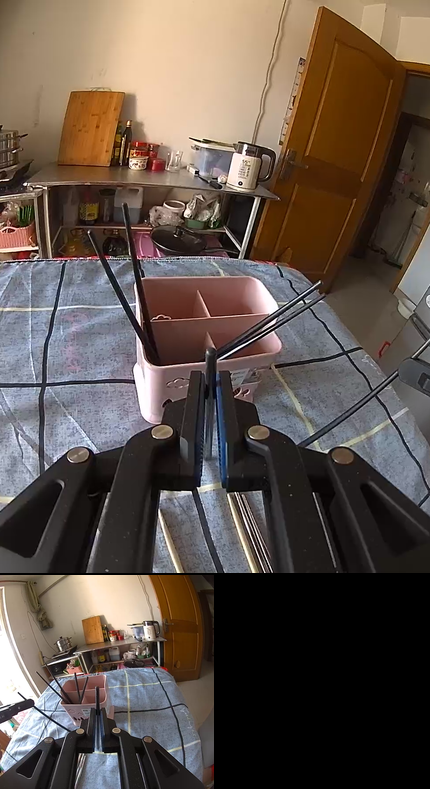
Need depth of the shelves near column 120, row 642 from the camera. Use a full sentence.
The camera sees the shelves near column 120, row 642 at a depth of 1.25 meters.
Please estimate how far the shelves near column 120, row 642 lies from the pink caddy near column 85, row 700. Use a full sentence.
In the real scene, the shelves near column 120, row 642 and the pink caddy near column 85, row 700 are separated by 1.13 meters, point to point.
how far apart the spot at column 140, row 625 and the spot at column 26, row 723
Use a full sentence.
The 3D distance between the spot at column 140, row 625 and the spot at column 26, row 723 comes to 1.52 meters.
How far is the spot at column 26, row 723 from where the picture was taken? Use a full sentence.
The distance from the camera to the spot at column 26, row 723 comes out to 0.36 meters.
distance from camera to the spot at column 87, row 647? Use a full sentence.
The picture puts the spot at column 87, row 647 at a depth of 1.40 meters.
